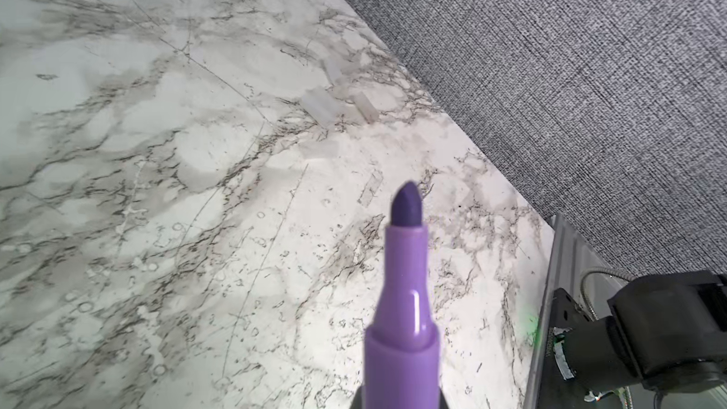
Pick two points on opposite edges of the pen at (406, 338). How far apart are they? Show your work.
Physical span ≈ 1.4 cm
Opposite edges: (364, 338), (439, 338)
Span in the image = 439 - 364 = 75 px
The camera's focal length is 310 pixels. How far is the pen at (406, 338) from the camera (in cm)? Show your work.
Distance from the camera = focal length · physical span / span in the image = 310 · 1.4 / 75 = 5.8 cm
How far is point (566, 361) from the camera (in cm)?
32.9
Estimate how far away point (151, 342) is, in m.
0.162
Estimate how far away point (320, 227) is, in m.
0.262
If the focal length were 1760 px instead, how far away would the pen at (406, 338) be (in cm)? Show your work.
Distance from the camera = focal length · physical span / span in the image = 1760 · 1.4 / 75 = 32.9 cm
